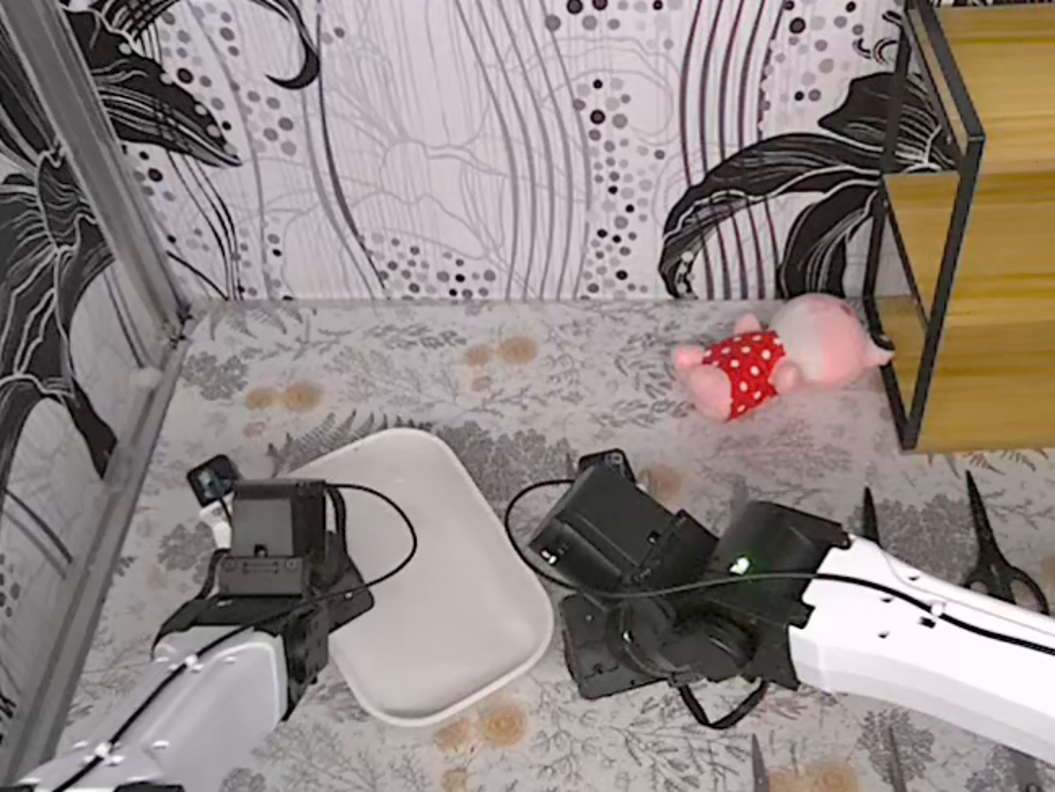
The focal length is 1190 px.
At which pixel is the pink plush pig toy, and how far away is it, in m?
(818, 339), 1.118 m
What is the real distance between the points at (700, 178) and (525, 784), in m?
0.592
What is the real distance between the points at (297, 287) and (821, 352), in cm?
56.0
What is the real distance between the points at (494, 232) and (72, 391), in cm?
42.2
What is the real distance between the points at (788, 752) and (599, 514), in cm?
40.1
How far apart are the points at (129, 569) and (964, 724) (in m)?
0.789
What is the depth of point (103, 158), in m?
1.100
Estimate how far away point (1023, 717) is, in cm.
51.1
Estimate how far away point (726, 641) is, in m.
0.565
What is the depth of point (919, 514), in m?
1.074
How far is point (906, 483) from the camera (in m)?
1.093
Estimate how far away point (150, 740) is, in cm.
52.2
